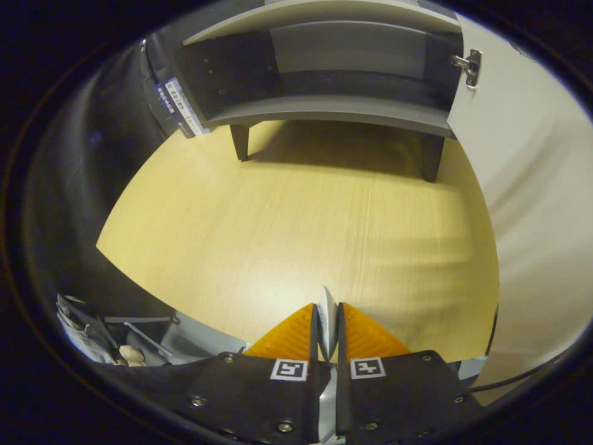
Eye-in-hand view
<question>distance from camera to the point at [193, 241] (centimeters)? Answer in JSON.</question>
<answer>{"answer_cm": 28.8}</answer>
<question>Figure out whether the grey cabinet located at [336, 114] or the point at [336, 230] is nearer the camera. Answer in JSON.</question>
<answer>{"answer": "grey cabinet located at [336, 114]"}</answer>
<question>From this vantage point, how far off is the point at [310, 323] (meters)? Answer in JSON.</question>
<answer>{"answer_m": 0.111}</answer>
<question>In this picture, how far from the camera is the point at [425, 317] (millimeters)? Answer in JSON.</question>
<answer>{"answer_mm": 171}</answer>
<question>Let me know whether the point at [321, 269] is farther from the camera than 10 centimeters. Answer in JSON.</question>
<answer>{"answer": true}</answer>
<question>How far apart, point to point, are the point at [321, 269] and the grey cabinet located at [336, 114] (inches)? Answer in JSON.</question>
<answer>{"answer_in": 8.1}</answer>
